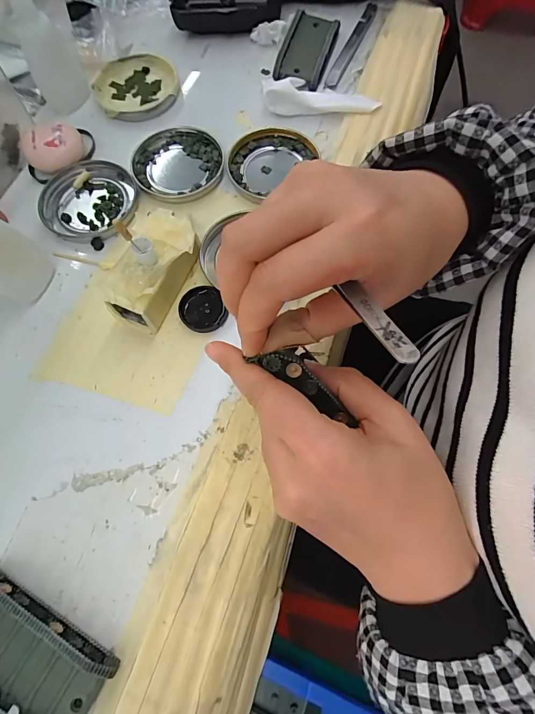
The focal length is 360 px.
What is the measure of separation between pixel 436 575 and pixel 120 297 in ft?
0.755

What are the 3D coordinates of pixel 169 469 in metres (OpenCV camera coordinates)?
(-0.064, 0.073, 0.236)

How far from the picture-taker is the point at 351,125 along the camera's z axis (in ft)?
1.059

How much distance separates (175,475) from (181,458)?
0.035ft

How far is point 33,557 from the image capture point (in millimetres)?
220

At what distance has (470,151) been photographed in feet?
0.594

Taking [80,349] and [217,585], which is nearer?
[217,585]

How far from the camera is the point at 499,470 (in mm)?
161

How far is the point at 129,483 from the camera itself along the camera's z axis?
23.4cm

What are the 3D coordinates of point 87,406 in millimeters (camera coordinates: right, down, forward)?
(-125, 34, 252)

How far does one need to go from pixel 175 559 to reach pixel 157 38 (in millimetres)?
495

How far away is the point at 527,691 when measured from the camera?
14.4cm

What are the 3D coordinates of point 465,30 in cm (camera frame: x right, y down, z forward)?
(88.9, -146.6, 163.4)

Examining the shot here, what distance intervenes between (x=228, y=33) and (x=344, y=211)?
0.384 metres

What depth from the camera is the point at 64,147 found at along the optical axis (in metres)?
0.309

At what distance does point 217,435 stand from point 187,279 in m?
0.123

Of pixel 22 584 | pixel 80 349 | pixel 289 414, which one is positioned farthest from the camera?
pixel 80 349

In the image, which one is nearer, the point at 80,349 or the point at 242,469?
the point at 242,469

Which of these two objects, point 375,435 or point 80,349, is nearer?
point 375,435

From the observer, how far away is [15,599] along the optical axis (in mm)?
202

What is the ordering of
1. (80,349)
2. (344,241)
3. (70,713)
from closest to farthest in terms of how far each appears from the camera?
1. (344,241)
2. (70,713)
3. (80,349)

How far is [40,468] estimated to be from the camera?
239 millimetres

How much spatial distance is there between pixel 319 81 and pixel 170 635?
0.451m
